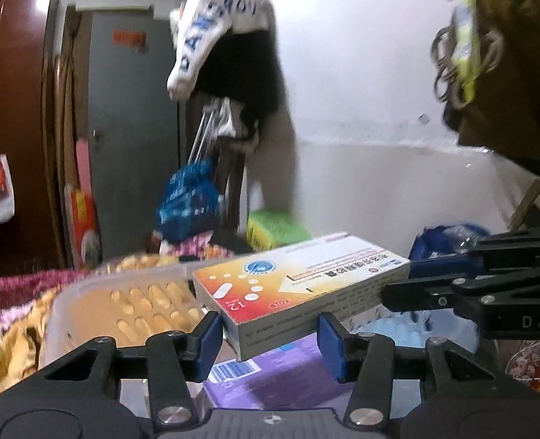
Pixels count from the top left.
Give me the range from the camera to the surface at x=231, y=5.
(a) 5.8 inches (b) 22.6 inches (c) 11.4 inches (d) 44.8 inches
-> d
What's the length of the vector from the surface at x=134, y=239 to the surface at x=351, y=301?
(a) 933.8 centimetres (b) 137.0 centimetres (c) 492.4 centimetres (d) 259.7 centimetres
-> d
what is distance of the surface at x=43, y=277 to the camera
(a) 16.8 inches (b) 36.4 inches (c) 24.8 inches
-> b
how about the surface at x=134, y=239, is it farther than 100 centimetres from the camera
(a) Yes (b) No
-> a
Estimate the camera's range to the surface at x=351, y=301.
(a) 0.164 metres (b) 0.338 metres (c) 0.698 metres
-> a
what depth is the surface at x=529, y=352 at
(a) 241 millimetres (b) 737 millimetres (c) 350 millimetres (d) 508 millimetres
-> d
